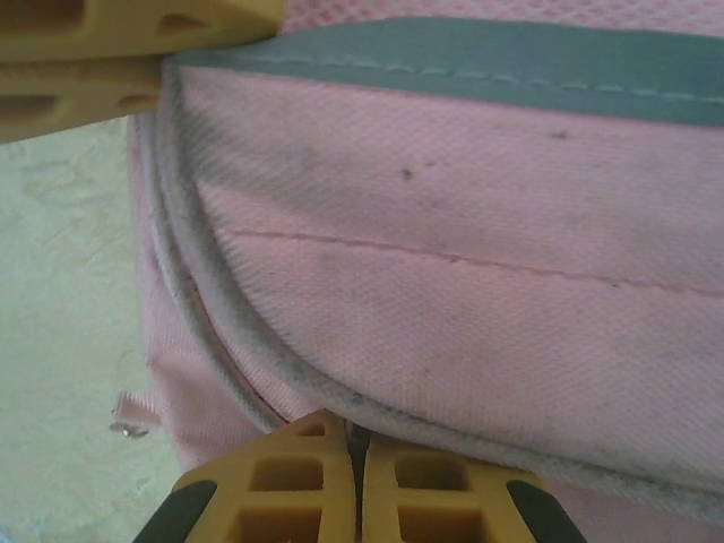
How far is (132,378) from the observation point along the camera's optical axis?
179 millimetres

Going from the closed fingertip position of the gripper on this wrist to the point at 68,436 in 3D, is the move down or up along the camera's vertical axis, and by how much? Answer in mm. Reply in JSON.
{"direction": "down", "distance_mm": 35}

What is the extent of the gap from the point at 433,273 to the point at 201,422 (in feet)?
0.227

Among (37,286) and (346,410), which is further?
(37,286)

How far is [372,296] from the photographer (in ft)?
0.204

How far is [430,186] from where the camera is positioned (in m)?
0.056

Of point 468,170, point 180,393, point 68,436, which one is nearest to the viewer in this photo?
point 468,170

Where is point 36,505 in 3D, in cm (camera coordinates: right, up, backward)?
(-13.3, -9.7, -18.2)

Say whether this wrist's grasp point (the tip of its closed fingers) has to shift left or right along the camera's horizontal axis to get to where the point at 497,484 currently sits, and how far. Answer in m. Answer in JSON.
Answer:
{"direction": "right", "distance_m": 0.019}

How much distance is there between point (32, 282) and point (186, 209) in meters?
0.180

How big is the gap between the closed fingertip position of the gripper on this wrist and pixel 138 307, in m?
0.131

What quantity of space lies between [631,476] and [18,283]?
0.234 m

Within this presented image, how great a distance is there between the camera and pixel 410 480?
7.1 cm

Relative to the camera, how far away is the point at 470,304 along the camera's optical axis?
6.1 centimetres

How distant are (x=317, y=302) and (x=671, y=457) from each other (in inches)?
2.17

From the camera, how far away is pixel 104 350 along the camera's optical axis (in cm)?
18.4

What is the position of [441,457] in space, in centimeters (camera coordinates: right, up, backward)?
(1.3, -3.0, -7.2)

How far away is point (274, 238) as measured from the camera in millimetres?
62

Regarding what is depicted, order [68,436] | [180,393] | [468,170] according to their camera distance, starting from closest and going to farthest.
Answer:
1. [468,170]
2. [180,393]
3. [68,436]

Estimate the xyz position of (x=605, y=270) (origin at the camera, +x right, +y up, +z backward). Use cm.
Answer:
(3.2, 0.0, -5.8)

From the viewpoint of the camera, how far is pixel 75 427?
0.182 m

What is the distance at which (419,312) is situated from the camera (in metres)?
0.062

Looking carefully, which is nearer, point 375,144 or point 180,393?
point 375,144

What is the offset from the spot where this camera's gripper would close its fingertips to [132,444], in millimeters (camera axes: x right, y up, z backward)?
(-91, -36, -82)

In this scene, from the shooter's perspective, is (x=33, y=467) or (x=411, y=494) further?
(x=33, y=467)

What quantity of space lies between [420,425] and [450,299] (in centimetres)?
2.1
